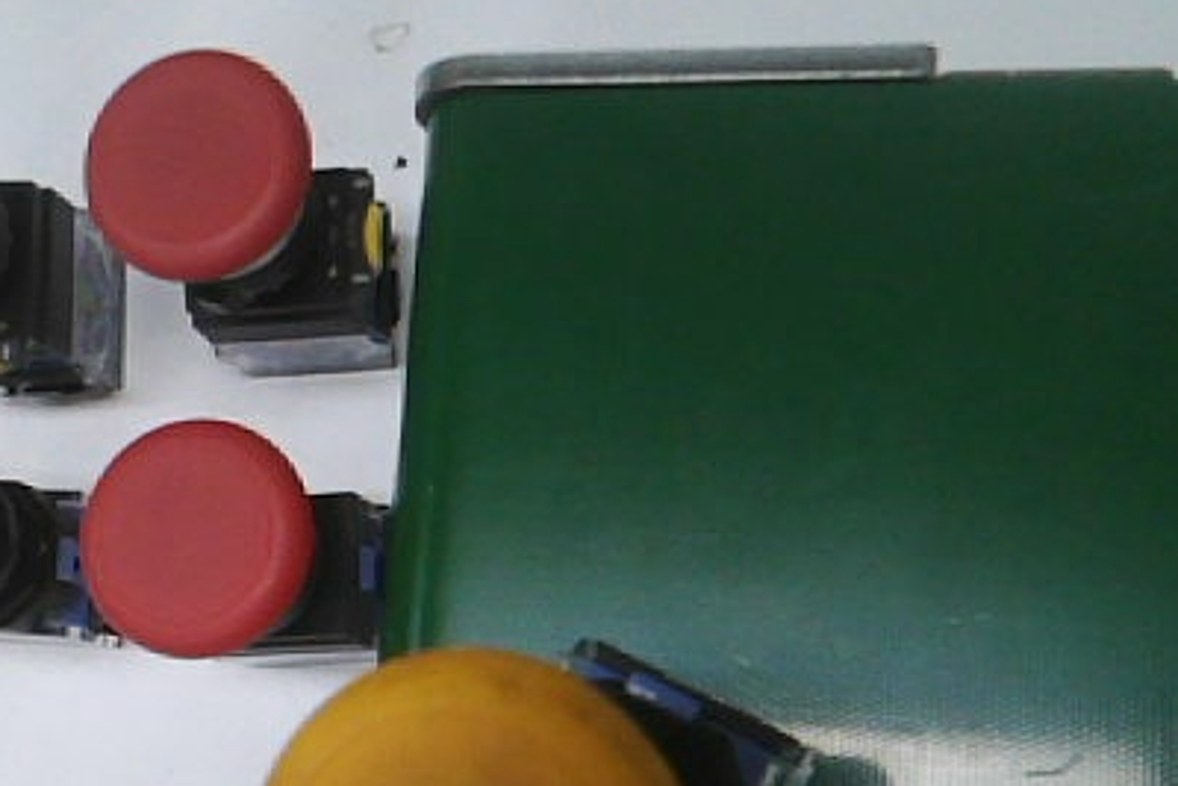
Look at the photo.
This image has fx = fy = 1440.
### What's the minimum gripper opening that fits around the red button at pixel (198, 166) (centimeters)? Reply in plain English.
The red button at pixel (198, 166) is approximately 3.8 centimetres in width.

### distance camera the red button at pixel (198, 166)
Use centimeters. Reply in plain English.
Measured from the camera, the red button at pixel (198, 166) is 23.3 centimetres away.

